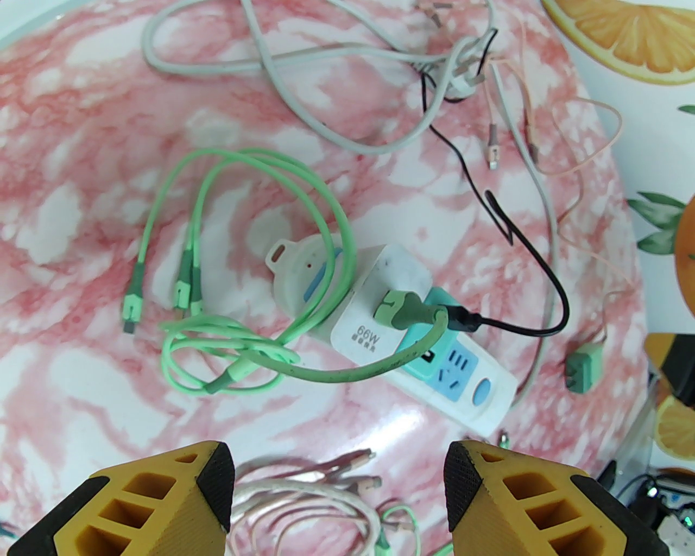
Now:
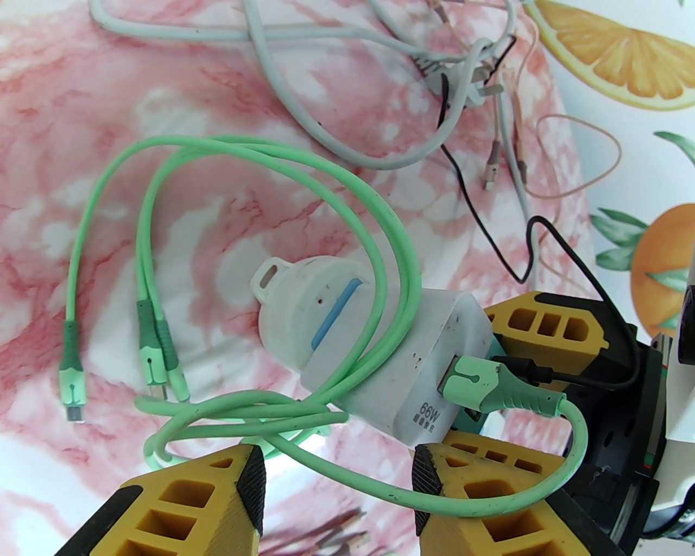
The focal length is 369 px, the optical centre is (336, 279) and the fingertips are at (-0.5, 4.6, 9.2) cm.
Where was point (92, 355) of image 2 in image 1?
[153, 289]
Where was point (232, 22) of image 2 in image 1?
[251, 56]
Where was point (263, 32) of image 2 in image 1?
[272, 61]
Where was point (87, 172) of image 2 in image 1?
[154, 167]
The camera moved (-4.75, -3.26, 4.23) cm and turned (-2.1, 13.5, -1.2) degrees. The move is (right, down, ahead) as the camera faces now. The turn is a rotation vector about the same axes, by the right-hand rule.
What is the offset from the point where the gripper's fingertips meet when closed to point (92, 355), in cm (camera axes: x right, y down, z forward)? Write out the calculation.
Match in image 1: (153, 289)
Lens distortion: too large to triangulate
Depth by eye ≈ 11.3 cm
Right of the camera ≈ -9.3 cm
Down from the camera ≈ 2.9 cm
From the fingertips = (right, down, depth) − fingertips = (-9.3, 2.9, 11.3) − (-0.5, 4.6, 9.2) = (-8.8, -1.7, 2.1) cm
Between the fingers? no
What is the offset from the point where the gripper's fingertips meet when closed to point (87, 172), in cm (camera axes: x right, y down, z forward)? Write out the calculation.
Match in image 1: (154, 167)
Lens distortion: too large to triangulate
Depth by eye ≈ 10.9 cm
Right of the camera ≈ -9.5 cm
Down from the camera ≈ -4.0 cm
From the fingertips = (right, down, depth) − fingertips = (-9.5, -4.0, 10.9) − (-0.5, 4.6, 9.2) = (-9.0, -8.6, 1.7) cm
Between the fingers? no
